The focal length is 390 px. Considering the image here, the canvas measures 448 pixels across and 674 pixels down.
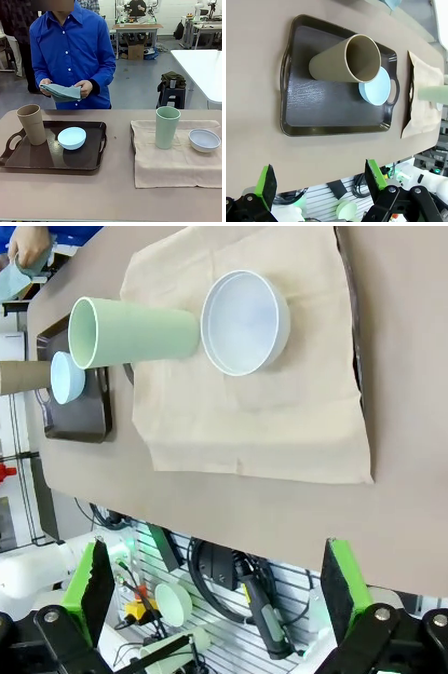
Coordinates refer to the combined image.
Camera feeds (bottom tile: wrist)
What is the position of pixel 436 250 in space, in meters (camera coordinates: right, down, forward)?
(0.193, -0.178, 0.285)

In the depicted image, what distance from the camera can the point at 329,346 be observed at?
0.38 meters

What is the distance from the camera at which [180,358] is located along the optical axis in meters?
0.56

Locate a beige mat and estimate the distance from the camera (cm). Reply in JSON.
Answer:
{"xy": [293, 425], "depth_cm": 41.9}

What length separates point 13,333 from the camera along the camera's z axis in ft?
12.77

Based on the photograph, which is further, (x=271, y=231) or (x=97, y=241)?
(x=97, y=241)

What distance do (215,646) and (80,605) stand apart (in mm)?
895

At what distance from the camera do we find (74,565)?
99.0 centimetres

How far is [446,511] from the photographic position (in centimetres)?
32.5

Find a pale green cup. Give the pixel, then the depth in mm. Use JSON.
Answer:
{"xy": [132, 331], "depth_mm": 439}

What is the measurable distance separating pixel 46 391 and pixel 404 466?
960 millimetres

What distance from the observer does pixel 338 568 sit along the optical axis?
0.400ft

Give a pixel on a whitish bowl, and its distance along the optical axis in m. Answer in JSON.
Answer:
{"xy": [245, 321], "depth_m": 0.450}

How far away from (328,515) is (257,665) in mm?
540

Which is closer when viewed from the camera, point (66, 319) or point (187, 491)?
point (187, 491)

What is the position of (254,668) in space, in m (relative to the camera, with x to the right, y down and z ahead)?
(0.071, 0.492, 0.792)

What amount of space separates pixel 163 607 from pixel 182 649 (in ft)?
0.39

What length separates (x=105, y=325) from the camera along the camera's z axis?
40.8 centimetres

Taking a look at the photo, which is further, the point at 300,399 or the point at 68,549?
the point at 68,549

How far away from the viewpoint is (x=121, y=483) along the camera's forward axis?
30.32 inches
